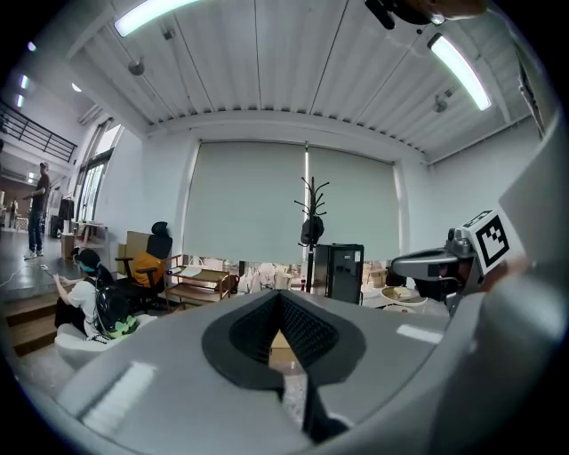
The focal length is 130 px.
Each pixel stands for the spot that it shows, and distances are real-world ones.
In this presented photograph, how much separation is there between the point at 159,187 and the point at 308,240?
2.25 meters

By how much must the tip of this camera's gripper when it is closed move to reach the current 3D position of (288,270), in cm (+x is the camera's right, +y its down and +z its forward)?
(9.4, 65.0, 188.2)

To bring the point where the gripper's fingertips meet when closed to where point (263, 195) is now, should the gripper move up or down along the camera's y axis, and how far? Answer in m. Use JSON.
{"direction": "up", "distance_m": 0.469}

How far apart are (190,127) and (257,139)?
1.16 meters

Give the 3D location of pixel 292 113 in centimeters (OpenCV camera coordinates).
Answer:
(17.3, -173.8, 172.9)

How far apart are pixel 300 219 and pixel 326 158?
3.668 feet

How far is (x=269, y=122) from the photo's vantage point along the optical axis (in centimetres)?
170.3

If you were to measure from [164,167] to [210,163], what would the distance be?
743 millimetres

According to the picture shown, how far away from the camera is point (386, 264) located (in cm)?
221.2

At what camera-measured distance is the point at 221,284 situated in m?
1.15

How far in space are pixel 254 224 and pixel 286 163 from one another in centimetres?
105.9

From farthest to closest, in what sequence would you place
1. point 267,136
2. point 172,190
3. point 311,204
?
1. point 267,136
2. point 172,190
3. point 311,204

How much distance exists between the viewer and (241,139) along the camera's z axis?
1.93 m

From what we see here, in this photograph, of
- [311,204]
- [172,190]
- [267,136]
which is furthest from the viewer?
[267,136]

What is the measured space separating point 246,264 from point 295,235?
2.627ft

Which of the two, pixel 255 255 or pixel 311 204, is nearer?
pixel 311 204

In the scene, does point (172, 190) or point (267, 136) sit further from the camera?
point (267, 136)

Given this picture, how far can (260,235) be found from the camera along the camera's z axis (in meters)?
1.83

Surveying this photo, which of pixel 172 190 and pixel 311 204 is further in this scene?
pixel 172 190

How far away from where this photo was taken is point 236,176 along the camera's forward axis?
6.195ft

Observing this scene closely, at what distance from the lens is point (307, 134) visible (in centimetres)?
187.2

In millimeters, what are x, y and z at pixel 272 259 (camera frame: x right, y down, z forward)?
(-128, 484, 1806)

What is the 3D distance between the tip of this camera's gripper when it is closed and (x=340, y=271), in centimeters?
131.0

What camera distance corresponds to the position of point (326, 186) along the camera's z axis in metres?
1.96

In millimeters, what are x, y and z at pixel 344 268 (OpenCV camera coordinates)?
(622, 438, 1226)

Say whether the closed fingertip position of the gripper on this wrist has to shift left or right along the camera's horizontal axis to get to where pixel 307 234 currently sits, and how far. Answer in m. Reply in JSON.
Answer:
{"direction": "right", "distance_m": 0.255}

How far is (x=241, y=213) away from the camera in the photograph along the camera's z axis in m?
1.84
